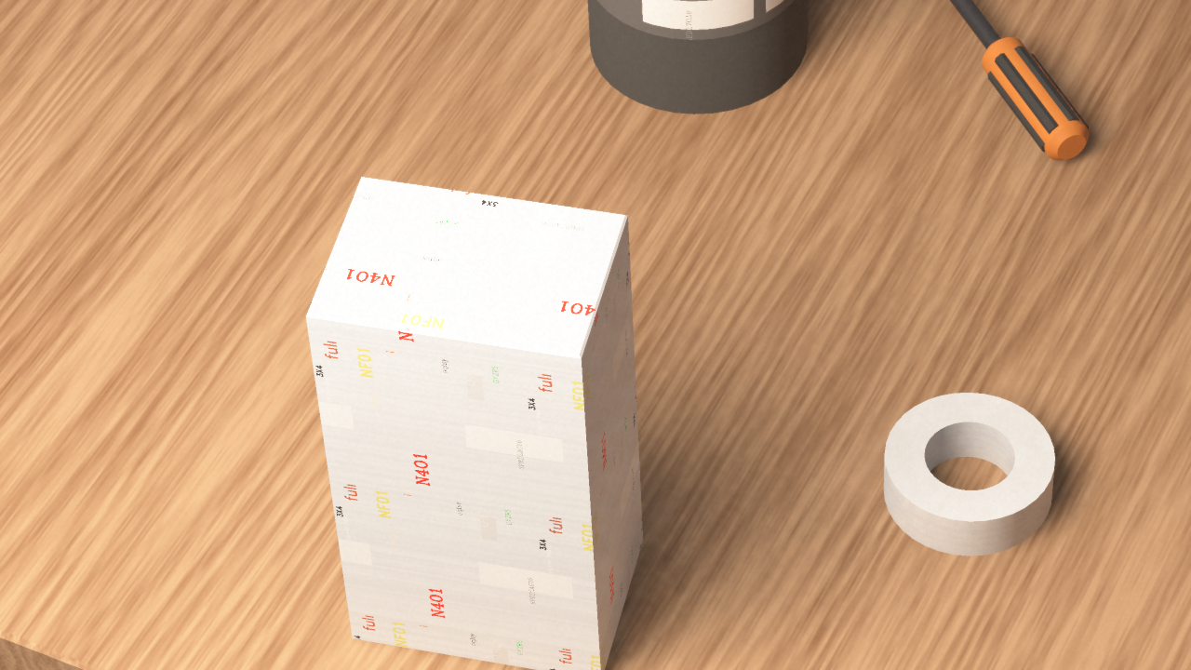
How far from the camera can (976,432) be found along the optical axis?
4.249 feet

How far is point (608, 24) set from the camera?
4.656ft

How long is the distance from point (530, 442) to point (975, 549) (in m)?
0.196

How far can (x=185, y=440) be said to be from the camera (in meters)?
1.326

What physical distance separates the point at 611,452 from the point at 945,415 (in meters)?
0.154

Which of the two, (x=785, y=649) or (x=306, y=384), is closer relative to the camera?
(x=785, y=649)

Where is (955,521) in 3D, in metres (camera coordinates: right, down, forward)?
(0.125, 0.065, 1.262)

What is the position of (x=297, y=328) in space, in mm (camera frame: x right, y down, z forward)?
(-112, -2, 1361)

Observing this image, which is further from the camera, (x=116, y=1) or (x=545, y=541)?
(x=116, y=1)

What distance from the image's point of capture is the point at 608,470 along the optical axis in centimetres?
119.7

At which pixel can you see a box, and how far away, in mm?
(480, 423), 1157 mm

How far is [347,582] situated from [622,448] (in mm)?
107

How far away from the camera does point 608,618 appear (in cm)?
123.7

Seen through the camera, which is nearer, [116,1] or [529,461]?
[529,461]

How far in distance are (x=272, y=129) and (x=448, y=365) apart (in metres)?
0.320

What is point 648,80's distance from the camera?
4.674ft

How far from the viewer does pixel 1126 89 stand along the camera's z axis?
143.1 cm

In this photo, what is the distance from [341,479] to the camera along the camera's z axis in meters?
1.195
